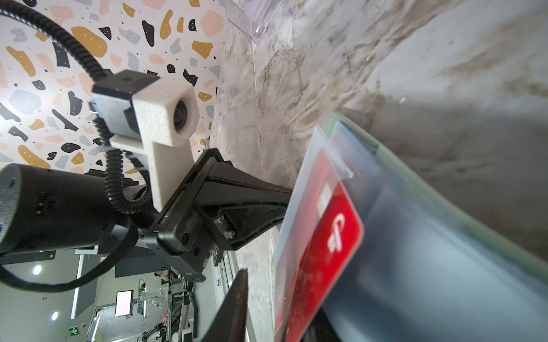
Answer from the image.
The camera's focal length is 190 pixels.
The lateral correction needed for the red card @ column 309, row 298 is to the right.
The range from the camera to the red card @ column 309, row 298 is 6.9 cm.
